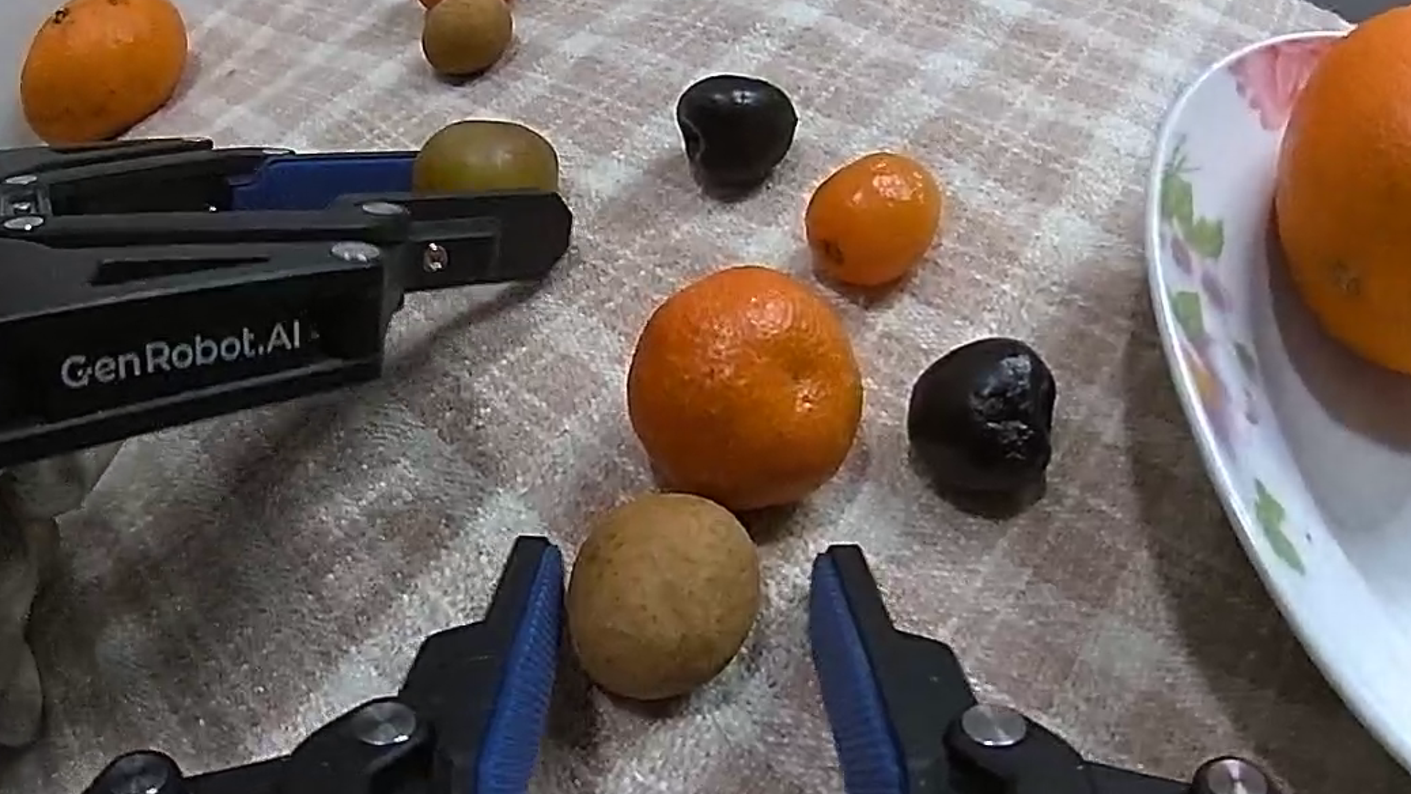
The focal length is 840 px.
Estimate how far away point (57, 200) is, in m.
0.130
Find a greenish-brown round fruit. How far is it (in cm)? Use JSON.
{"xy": [469, 155], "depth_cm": 17.2}
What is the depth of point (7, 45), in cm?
25.8
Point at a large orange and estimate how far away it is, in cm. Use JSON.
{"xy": [741, 382], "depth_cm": 12.0}
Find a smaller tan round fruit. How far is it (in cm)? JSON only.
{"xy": [666, 578], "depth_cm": 10.9}
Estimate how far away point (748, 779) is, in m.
0.111
